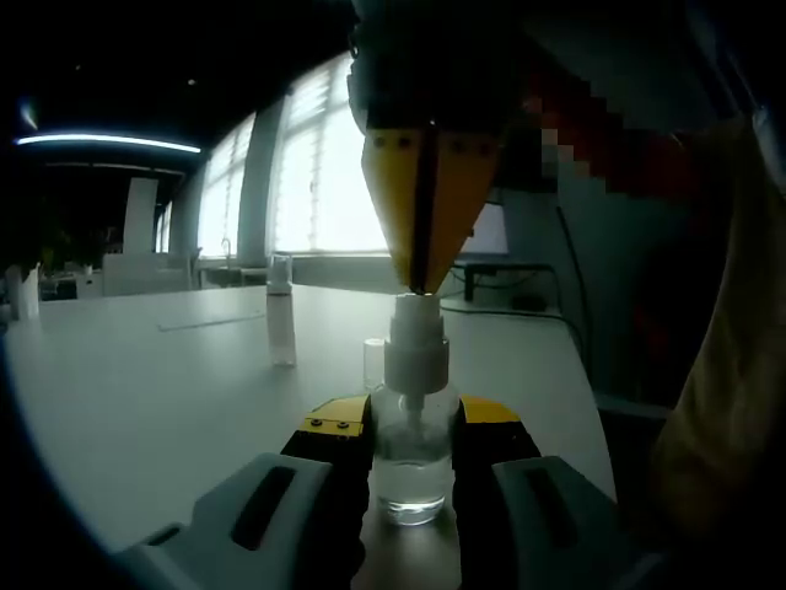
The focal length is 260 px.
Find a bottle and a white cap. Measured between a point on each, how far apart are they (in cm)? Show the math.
Bottle: pixel (415, 405), depth ≈ 8.2 cm
White cap: pixel (415, 347), depth ≈ 8.2 cm
Offset across the image ≈ 2.0 cm
Depth offset = 8.2 - 8.2 = 0.0 cm
Distance = √(offset across the image² + depth offset²) = √(2.0² + 0.0²) = 2.0 cm
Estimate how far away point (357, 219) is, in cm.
163.8
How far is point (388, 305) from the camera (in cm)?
71.2
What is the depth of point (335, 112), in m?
1.715
